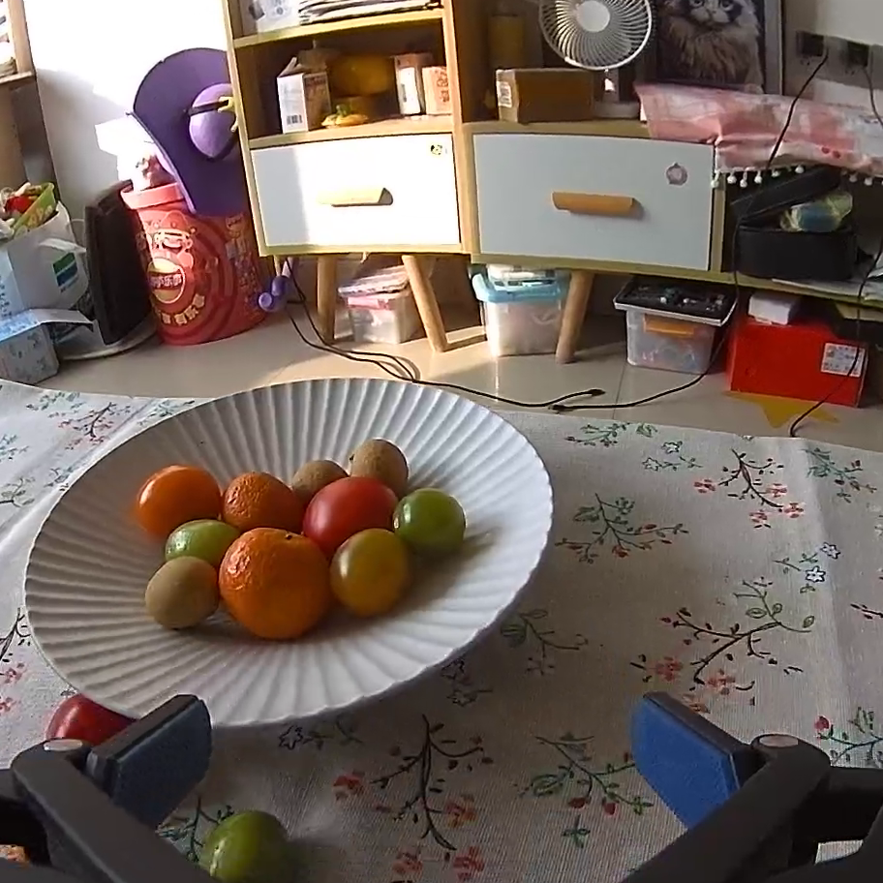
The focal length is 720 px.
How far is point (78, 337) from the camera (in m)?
1.399
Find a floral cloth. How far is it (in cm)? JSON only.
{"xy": [864, 604], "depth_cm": 24.6}
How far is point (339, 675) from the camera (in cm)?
21.6
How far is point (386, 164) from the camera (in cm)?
101.6
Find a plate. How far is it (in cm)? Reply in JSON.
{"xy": [89, 561], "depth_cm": 27.1}
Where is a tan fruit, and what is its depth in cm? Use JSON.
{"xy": [380, 460], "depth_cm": 29.3}
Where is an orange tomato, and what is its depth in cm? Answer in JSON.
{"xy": [175, 495], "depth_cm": 28.3}
